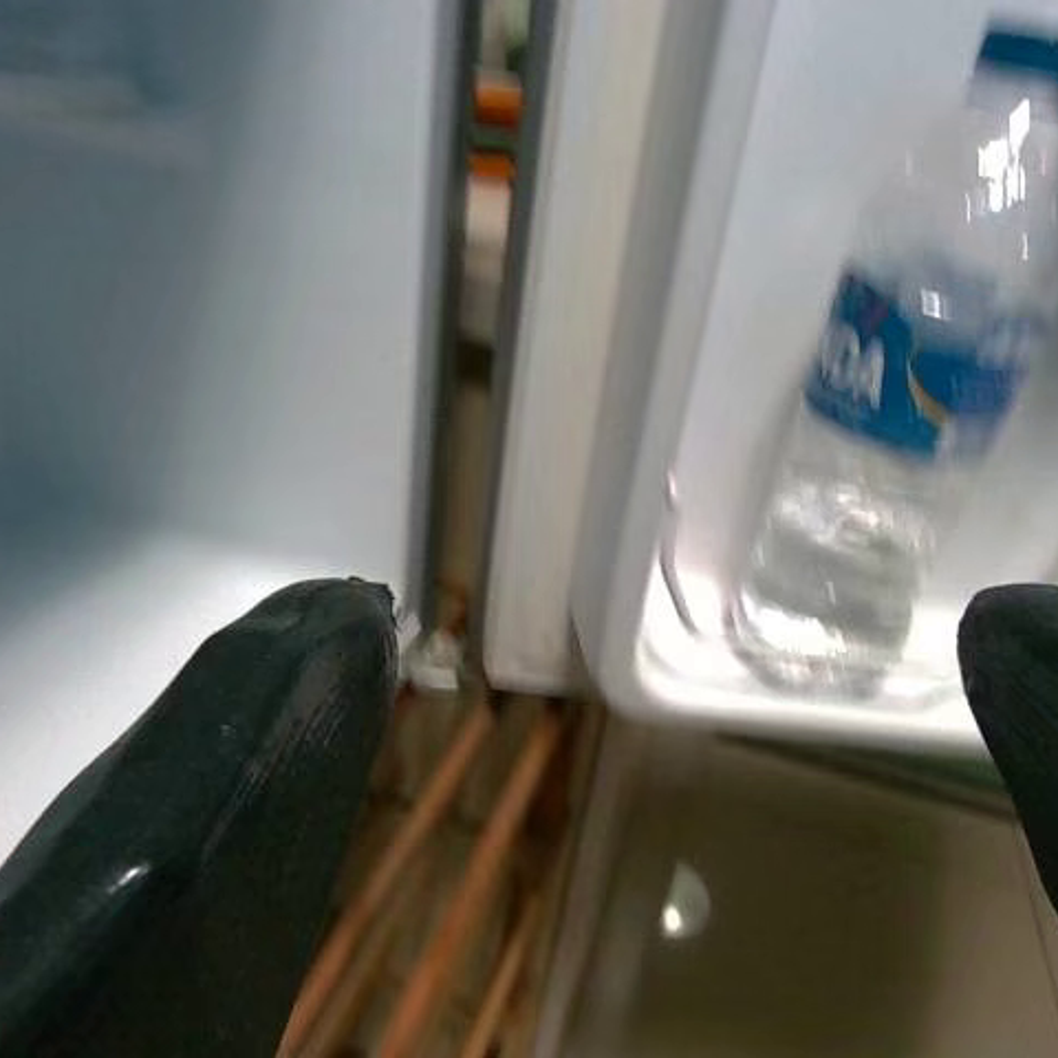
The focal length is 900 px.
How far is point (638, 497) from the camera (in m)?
0.28
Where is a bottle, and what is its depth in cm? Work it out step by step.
Position in the image: (966, 254)
Edge pixels: (827, 317), (1012, 400)
Size in pixels = sqrt((1012 - 827)^2 + (400 - 317)^2) = 203 px
True size: about 5.9 cm
Depth = focal length * true size / size in pixels = 900 * 5.9 / 203 = 26.2 cm
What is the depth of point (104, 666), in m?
0.30
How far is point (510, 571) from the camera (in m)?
0.35
